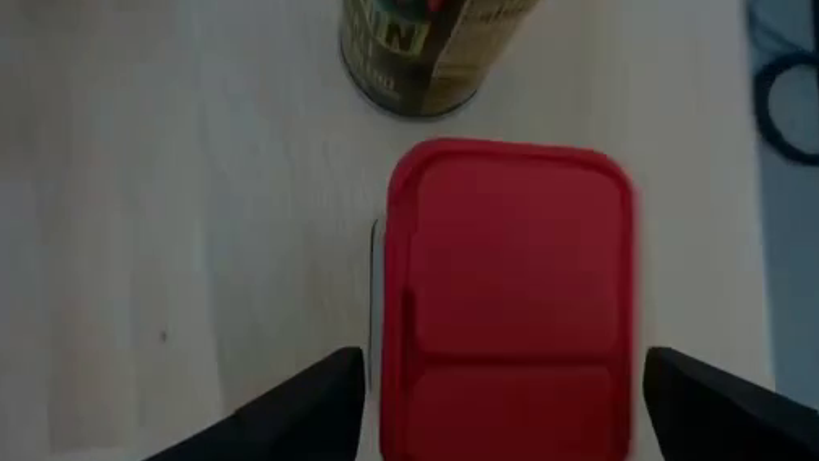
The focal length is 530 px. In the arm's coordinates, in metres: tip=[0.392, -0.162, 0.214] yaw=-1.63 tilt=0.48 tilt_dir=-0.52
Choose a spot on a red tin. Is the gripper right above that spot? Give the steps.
Red tin: pixel (510, 310)
Where the gripper would land: (507, 370)
Offset right in the picture ~ -0.005 m
Offset up in the picture ~ 0.013 m
Picture right, in the arm's axes = (cos(yaw), sin(yaw)) = (cos(-1.63), sin(-1.63)) = (-0.059, -0.998)
Picture up, in the arm's axes = (-sin(yaw), cos(yaw)) = (0.998, -0.059)
Move = offset right * picture right + offset up * picture up = -0.005 * (-0.059, -0.998) + 0.013 * (0.998, -0.059) = (0.013, 0.004) m
New position = tip + move = (0.392, -0.162) + (0.013, 0.004) = (0.405, -0.158) m
Length of the move = sqrt(0.013**2 + 0.004**2) = 0.014 m
Lined up (within 0.02 m)? 0.014 < 0.02, so yes
